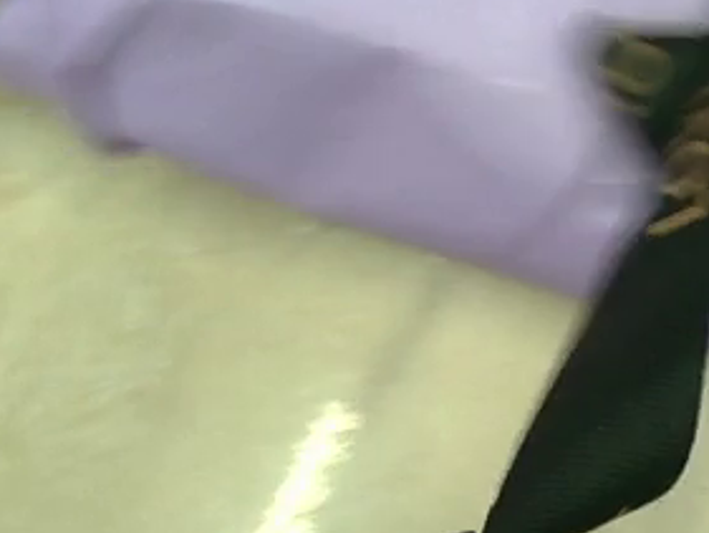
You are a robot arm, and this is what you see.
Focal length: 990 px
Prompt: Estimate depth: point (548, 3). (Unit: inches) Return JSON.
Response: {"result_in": 7.4}

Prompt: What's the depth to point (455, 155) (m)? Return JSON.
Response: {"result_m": 0.198}

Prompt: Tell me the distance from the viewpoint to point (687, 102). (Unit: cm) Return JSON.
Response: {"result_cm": 17.9}

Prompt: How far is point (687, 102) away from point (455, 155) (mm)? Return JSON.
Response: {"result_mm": 46}

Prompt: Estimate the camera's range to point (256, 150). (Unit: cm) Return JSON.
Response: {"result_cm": 21.2}

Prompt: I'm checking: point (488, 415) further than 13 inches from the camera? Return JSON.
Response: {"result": false}

